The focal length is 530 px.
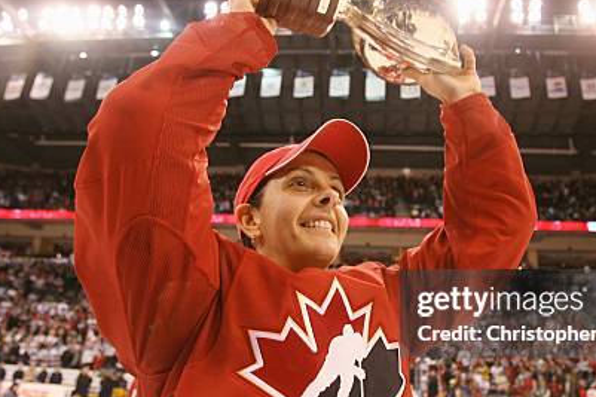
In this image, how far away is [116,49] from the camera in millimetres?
15038

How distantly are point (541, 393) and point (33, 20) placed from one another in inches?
621

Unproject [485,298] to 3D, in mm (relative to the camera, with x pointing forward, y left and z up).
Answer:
(1321, -474, -252)

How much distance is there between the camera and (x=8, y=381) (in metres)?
11.6

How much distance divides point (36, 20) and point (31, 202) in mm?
8293

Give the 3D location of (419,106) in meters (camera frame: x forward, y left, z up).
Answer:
(17.46, -4.02, 3.03)

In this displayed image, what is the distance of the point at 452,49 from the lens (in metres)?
1.39

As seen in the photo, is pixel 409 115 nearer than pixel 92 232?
No

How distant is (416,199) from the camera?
66.2ft

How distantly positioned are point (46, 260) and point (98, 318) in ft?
70.7

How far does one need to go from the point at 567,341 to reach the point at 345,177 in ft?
2.39

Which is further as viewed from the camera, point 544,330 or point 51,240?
point 51,240

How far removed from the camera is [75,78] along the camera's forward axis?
15661mm

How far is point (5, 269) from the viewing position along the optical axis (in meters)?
19.9

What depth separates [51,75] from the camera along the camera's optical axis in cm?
1631

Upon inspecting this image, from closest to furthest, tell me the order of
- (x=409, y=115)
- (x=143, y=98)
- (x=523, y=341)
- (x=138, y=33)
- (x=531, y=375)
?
1. (x=143, y=98)
2. (x=523, y=341)
3. (x=531, y=375)
4. (x=138, y=33)
5. (x=409, y=115)

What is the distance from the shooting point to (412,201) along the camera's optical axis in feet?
66.2

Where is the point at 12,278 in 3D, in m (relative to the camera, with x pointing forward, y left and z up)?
(19.38, 10.20, -2.89)

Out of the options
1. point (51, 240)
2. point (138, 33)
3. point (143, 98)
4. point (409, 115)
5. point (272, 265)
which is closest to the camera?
point (143, 98)

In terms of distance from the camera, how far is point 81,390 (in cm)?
880

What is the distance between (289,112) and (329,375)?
17.8 meters

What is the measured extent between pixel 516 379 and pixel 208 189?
9421mm
